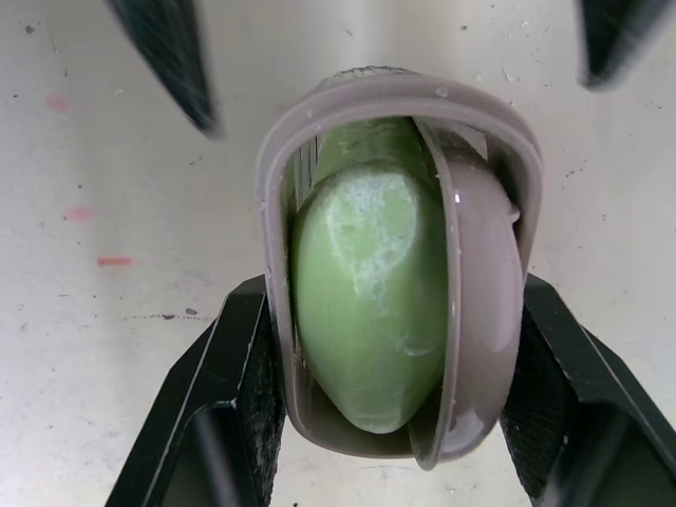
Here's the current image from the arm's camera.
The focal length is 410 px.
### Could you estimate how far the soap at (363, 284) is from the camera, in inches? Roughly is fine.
It's roughly 2 inches from the lens.

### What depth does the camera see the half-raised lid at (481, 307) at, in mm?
Its depth is about 55 millimeters.

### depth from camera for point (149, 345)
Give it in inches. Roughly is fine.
Maybe 6 inches.

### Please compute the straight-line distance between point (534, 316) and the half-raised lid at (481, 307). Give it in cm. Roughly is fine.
approx 2 centimeters

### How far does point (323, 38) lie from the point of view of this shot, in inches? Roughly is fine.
5 inches or so.

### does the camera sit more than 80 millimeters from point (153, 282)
Yes.

